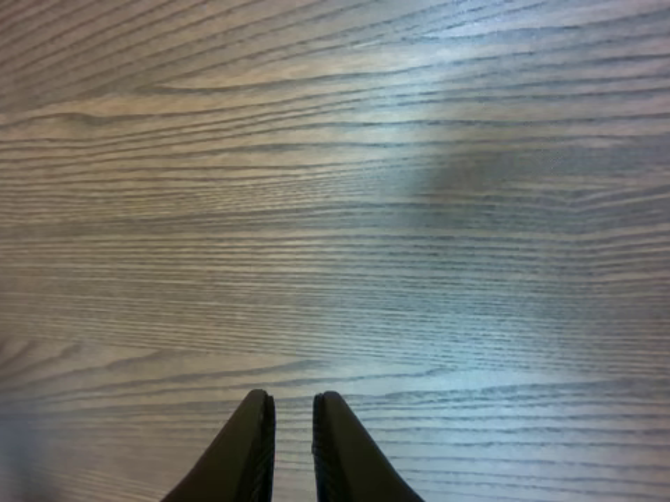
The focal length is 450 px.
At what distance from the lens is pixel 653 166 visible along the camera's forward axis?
0.195 meters

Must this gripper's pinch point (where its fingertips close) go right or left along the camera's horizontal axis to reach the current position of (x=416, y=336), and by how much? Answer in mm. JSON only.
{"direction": "right", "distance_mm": 52}

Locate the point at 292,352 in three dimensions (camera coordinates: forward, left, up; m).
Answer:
(0.268, 0.026, -0.060)

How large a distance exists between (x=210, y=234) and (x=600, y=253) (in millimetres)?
195

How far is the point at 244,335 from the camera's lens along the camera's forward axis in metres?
0.273

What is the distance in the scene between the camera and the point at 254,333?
27.1 cm

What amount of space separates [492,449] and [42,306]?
312 millimetres

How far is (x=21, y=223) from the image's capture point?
293 mm

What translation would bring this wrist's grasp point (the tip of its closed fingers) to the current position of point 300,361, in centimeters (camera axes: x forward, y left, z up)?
(17.4, 1.1, -3.1)

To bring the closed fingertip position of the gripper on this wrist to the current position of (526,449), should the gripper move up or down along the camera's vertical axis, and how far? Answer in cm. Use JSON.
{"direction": "down", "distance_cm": 7.1}

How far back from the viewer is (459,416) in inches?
9.95

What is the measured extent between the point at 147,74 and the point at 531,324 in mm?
236

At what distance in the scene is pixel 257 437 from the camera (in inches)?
2.80

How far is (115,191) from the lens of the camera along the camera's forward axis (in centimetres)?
26.5

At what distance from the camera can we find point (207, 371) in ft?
0.951

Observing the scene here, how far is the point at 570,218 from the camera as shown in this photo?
0.208 m

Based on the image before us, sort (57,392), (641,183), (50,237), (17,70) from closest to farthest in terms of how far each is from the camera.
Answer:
(641,183) → (17,70) → (50,237) → (57,392)

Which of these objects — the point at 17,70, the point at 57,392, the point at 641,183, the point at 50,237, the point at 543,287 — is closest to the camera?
the point at 641,183

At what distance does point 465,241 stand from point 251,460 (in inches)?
6.94

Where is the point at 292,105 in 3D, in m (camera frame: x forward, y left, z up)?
(0.223, 0.021, 0.072)

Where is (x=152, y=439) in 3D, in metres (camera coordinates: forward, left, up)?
(0.325, 0.136, -0.141)

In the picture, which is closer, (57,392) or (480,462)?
(480,462)

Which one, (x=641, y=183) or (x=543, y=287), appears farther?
(x=543, y=287)

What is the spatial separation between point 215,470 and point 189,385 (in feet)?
0.853

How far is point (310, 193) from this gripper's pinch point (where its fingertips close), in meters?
0.154

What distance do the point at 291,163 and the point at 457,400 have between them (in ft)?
0.506

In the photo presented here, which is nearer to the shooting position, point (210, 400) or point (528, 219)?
point (528, 219)
